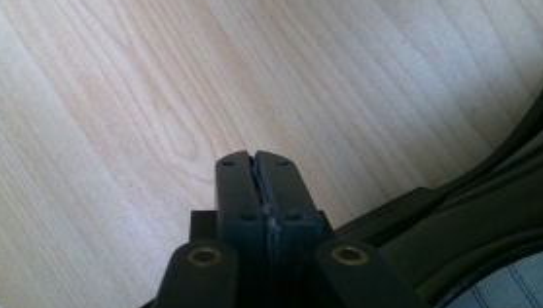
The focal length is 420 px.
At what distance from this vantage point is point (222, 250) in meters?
0.074

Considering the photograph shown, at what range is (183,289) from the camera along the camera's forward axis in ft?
0.204

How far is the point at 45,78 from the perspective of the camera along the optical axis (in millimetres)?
176

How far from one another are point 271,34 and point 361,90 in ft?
0.143

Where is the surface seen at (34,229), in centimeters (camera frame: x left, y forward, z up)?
(10.7, 17.9, -3.4)

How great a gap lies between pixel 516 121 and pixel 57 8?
7.74 inches

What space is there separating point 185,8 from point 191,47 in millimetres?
17

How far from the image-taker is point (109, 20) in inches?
6.89

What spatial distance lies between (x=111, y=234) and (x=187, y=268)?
0.127 m

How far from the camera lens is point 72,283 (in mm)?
181

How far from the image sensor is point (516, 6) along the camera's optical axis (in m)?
0.179

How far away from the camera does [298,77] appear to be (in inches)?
7.02

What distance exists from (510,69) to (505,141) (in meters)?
0.029

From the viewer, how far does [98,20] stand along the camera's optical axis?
6.89 inches

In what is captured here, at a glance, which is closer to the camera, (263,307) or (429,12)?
(263,307)

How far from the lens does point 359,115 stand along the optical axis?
7.08 inches

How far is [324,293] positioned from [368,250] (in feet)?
0.040

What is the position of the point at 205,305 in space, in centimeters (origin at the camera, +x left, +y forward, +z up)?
(1.0, 6.0, -2.2)

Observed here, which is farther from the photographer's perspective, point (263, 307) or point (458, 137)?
point (458, 137)

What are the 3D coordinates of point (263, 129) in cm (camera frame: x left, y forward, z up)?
(0.4, 17.9, 1.0)

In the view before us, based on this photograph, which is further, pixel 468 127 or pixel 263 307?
pixel 468 127
